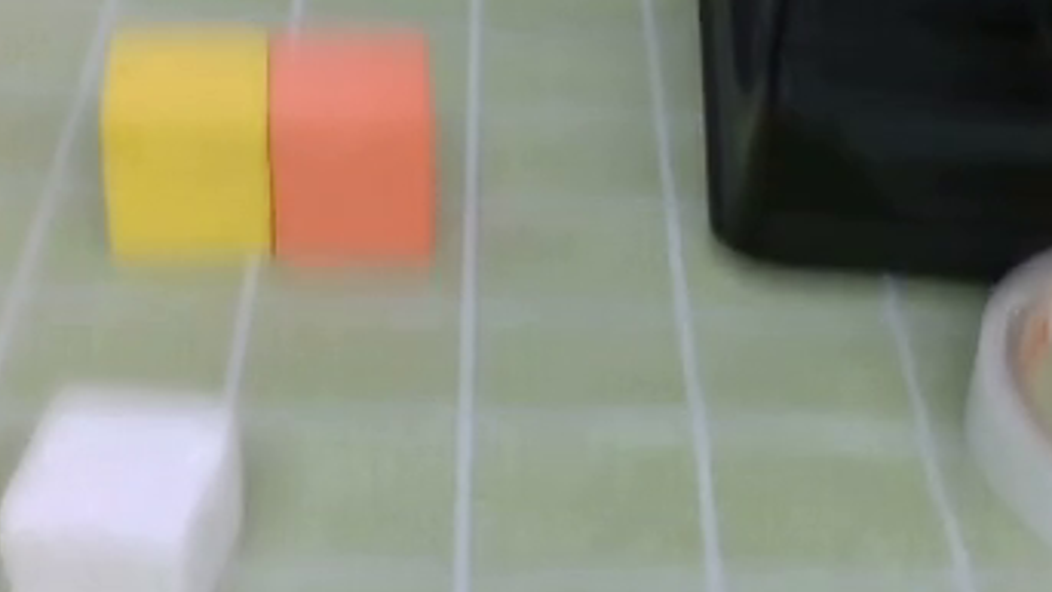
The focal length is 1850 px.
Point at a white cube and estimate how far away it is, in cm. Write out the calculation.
Position in the image: (124, 498)
Endpoints: (2, 508), (237, 529)
Size in pixels = √((237 − 2)² + (529 − 508)²) = 236 px
Actual size ≈ 3.8 cm
Distance from the camera = focal length × actual size ÷ size in pixels = 1850 × 3.8 ÷ 236 = 29.8 cm
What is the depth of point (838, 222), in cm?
39.2
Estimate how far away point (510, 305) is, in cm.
38.5
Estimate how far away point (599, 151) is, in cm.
43.3
